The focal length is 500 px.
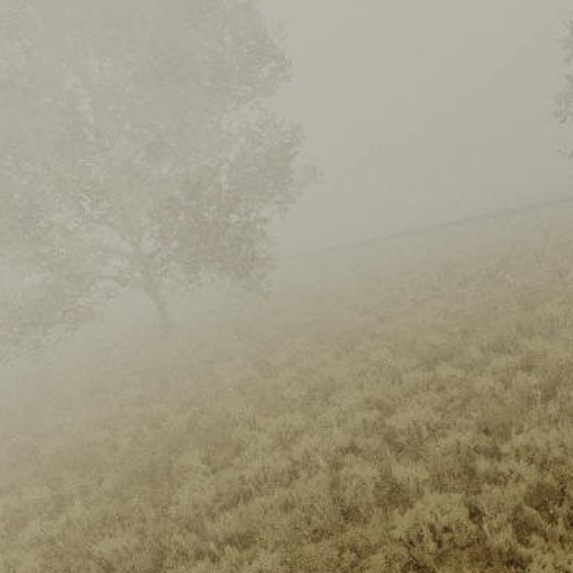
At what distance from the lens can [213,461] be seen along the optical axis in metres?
7.99

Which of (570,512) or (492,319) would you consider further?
(492,319)

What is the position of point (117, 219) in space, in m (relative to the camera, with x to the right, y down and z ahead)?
(-6.98, -2.58, 22.25)

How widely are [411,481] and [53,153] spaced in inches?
630

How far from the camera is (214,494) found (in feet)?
21.2

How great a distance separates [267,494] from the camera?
6893 millimetres

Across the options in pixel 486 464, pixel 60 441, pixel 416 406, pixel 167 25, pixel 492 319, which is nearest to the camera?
pixel 486 464

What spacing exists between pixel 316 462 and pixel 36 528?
4.19 metres

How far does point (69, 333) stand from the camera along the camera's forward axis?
92.7 feet

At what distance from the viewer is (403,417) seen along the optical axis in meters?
7.11

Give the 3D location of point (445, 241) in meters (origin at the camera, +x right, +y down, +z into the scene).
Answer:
(8.74, -2.27, 27.40)

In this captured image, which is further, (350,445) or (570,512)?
(350,445)

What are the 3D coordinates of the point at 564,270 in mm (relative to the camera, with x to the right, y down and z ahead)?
(7493, -357, 13195)

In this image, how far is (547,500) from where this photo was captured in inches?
207

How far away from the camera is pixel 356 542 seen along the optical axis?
4986mm

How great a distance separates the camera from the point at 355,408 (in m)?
8.37

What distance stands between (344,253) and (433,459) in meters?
28.7

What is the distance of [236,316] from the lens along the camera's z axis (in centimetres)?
2143

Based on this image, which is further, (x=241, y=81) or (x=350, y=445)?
(x=241, y=81)

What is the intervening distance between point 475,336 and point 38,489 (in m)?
9.01

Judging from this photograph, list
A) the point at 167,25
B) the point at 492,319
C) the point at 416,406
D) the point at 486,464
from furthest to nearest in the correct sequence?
the point at 167,25
the point at 492,319
the point at 416,406
the point at 486,464

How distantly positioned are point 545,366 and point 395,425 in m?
3.19

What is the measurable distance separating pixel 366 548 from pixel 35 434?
32.6 feet
